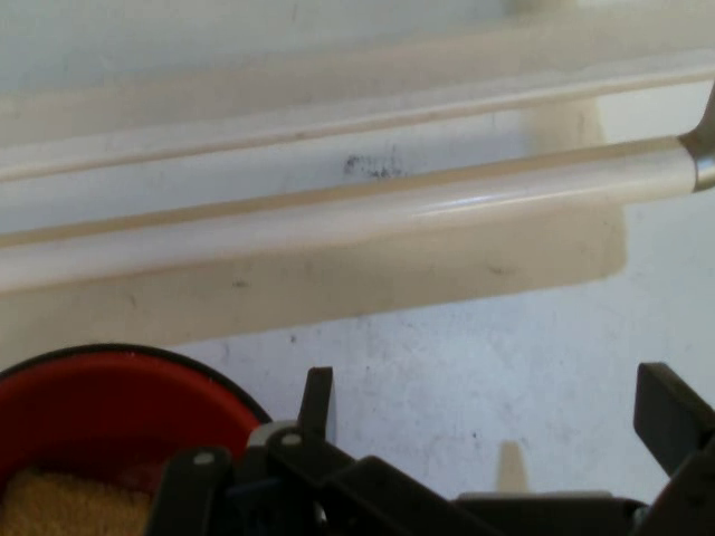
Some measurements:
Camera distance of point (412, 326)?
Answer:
around 30.1 cm
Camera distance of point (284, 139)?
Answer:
around 19.1 cm
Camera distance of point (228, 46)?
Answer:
around 35.0 cm
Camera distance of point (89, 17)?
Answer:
around 35.8 cm
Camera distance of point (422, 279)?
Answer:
around 30.7 cm
